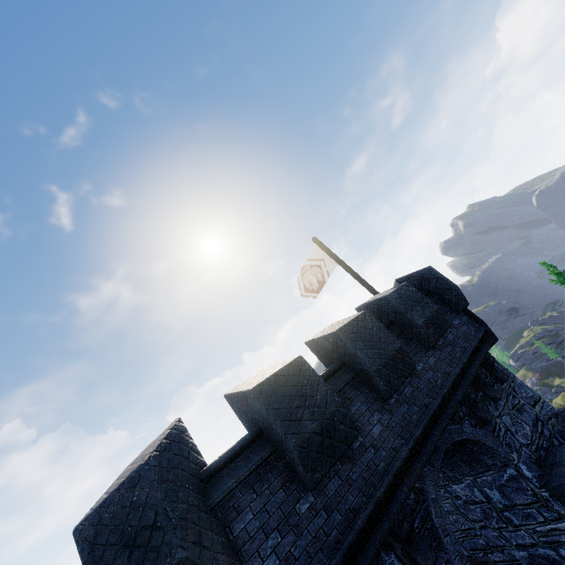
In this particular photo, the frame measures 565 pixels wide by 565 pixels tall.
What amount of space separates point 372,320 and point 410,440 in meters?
2.68

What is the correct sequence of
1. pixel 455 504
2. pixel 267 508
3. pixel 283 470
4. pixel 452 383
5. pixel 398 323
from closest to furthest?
1. pixel 267 508
2. pixel 283 470
3. pixel 452 383
4. pixel 398 323
5. pixel 455 504

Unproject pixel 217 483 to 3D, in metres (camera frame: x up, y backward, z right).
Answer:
(-3.08, -4.34, -1.00)

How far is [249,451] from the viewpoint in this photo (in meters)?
4.80

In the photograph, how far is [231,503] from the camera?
4207 millimetres

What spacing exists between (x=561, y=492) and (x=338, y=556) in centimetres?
565

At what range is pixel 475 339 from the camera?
880cm

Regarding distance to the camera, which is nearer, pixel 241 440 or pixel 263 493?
pixel 263 493

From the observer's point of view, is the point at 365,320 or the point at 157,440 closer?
the point at 157,440

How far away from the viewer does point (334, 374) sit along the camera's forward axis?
6.45m

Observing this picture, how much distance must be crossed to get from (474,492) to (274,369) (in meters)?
6.87

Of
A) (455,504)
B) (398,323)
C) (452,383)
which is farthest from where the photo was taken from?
(455,504)

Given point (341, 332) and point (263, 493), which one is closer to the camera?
point (263, 493)

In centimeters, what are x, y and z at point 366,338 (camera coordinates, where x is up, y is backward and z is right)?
(-133, -671, 200)

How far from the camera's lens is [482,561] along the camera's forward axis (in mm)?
10000

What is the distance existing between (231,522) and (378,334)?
4745mm

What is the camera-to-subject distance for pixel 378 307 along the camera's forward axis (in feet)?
28.0

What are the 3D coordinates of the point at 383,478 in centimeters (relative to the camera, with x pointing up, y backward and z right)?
(-354, -512, 183)

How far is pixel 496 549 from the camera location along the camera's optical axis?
31.0ft

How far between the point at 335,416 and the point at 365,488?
49.5 inches

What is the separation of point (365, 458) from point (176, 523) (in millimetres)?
3388

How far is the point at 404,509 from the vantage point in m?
4.96

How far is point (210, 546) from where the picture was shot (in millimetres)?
3607
